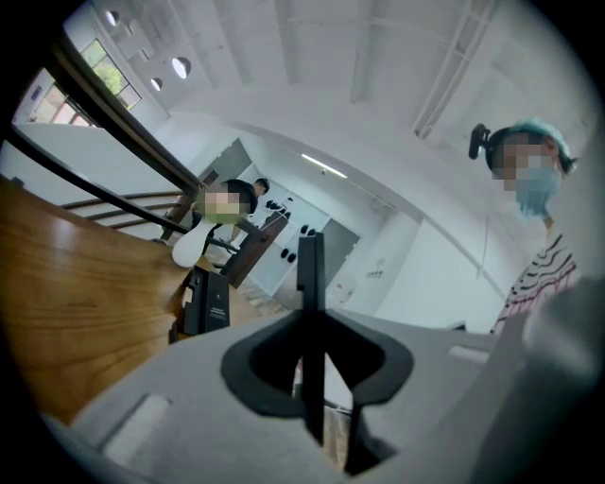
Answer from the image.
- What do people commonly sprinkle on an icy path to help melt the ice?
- Salt
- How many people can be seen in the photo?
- Two people
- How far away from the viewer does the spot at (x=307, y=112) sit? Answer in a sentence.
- The camera sees the spot at (x=307, y=112) at a depth of 1.77 metres.
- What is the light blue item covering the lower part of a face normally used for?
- It is a face mask, normally worn to limit the spread of germs or keep out dust.
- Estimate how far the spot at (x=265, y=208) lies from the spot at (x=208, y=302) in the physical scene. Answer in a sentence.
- The straight-line distance between the spot at (x=208, y=302) and the spot at (x=265, y=208) is 3.72 metres.
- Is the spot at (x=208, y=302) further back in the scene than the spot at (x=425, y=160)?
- No.
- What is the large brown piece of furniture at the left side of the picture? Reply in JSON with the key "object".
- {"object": "wooden table"}
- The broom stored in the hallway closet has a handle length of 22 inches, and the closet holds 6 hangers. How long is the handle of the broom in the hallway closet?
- The broom's handle is 22 inches long.
